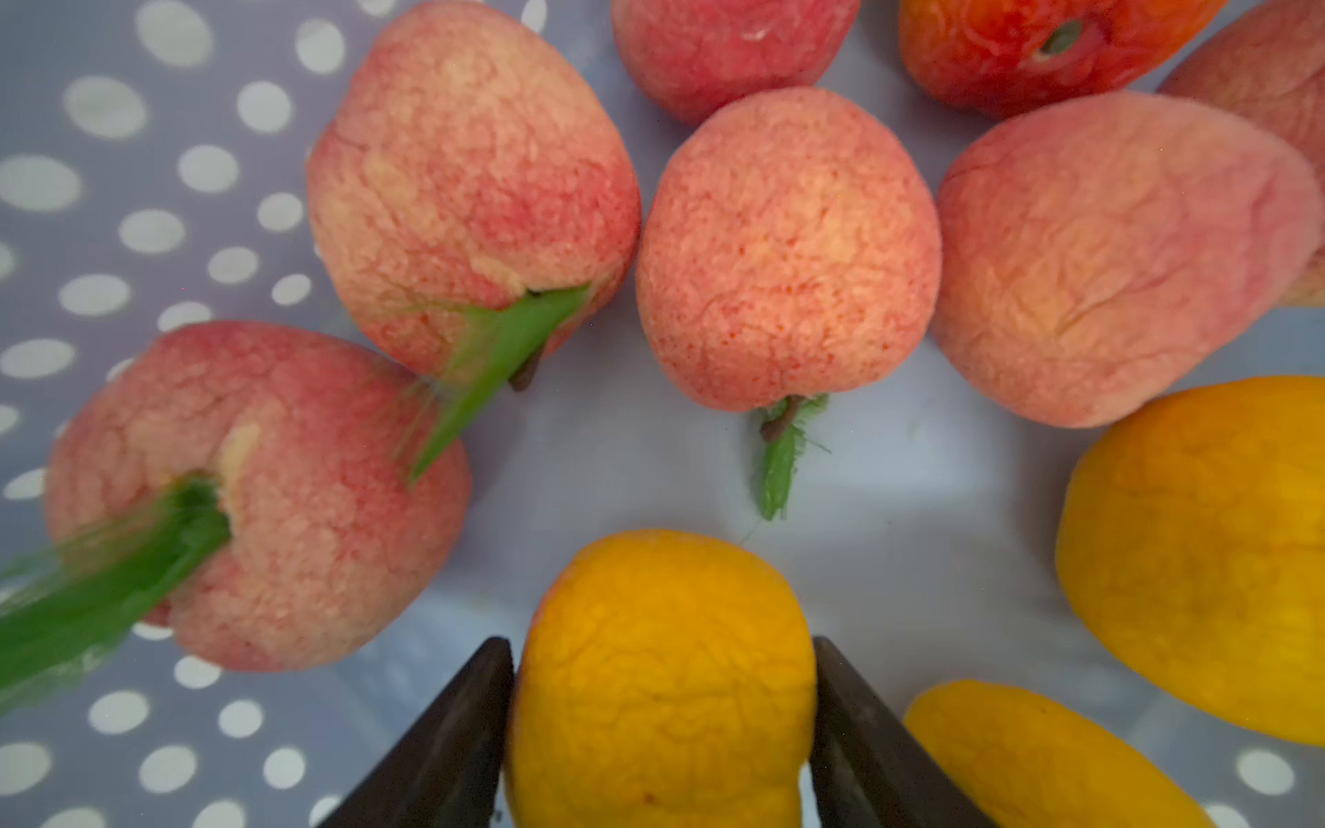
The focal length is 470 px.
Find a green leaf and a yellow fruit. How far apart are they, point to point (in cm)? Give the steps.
Green leaf: pixel (508, 332), depth ~ 8.2 cm
Yellow fruit: pixel (664, 691), depth ~ 7.1 cm
Gap across the image ~ 6.0 cm
Depth gap = 8.2 - 7.1 = 1.1 cm
Distance = sqrt(gap across the image**2 + depth gap**2) = sqrt(6.0**2 + 1.1**2) = 6.1 cm
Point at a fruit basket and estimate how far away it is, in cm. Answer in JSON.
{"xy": [168, 105], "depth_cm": 7.1}
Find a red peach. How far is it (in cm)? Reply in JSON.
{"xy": [1129, 214], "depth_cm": 7.2}
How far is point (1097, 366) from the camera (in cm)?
7.9
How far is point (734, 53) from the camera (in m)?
0.094
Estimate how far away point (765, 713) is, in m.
0.073
